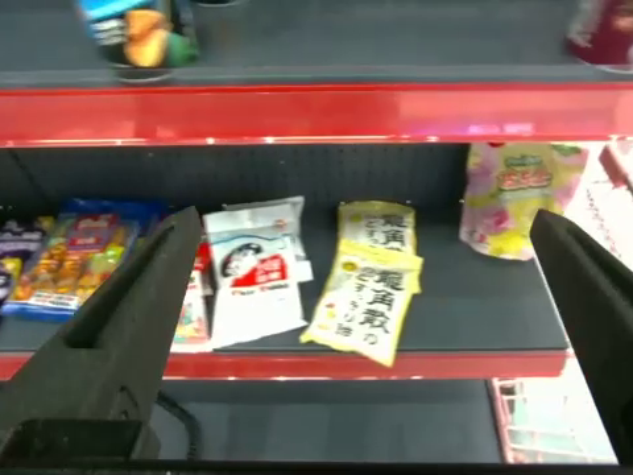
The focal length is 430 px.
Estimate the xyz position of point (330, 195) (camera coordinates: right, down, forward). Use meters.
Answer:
(0.025, -0.074, 0.781)

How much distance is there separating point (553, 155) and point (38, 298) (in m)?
0.80

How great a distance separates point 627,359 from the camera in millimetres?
80

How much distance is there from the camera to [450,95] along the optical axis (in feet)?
0.97

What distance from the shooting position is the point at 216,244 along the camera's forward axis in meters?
0.69

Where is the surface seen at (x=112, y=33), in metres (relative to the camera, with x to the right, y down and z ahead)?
(-0.130, -0.131, 0.281)

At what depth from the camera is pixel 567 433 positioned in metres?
0.91

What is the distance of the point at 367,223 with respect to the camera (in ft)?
2.45

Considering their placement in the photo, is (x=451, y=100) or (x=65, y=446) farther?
(x=451, y=100)

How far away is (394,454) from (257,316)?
0.47m

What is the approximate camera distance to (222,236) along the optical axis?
2.295 ft

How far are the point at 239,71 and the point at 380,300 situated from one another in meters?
0.42

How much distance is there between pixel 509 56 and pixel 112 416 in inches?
13.36

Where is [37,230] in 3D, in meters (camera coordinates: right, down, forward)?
(-0.494, -0.013, 0.782)

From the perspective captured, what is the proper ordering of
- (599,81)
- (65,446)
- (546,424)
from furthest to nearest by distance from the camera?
(546,424), (599,81), (65,446)

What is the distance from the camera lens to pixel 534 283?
2.264 feet

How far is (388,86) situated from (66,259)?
2.075 feet

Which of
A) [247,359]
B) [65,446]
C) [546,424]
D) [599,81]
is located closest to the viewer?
[65,446]

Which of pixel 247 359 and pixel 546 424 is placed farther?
pixel 546 424

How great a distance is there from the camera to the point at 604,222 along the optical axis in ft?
2.02

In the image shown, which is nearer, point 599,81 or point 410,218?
point 599,81

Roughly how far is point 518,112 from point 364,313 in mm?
389

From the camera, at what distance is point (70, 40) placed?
1.183 feet
